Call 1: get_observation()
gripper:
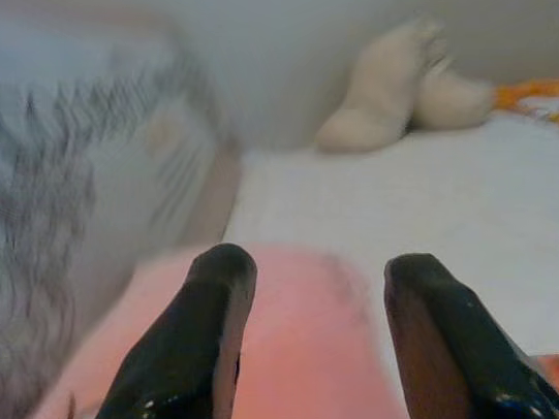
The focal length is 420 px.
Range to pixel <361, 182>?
85.0 centimetres

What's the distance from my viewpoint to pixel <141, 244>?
53.1 centimetres

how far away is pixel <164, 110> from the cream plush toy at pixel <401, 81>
60.2 centimetres

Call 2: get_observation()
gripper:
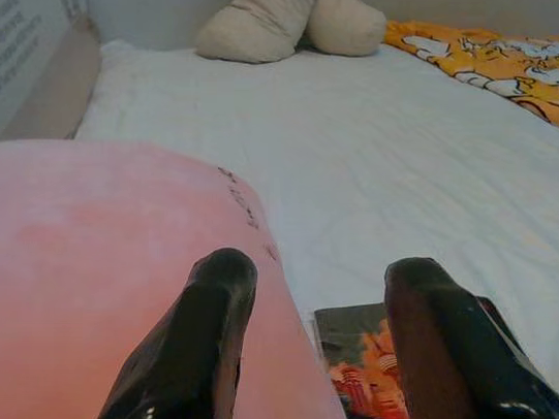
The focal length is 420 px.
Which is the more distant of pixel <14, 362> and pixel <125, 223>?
Pixel <125, 223>

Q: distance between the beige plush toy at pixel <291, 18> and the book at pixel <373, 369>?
89.2 centimetres

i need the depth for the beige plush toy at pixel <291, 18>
98.0 centimetres

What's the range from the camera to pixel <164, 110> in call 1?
77.5 centimetres

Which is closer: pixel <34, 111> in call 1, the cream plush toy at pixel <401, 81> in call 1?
Pixel <34, 111> in call 1

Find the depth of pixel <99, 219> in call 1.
46.4 centimetres

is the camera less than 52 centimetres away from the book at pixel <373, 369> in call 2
Yes

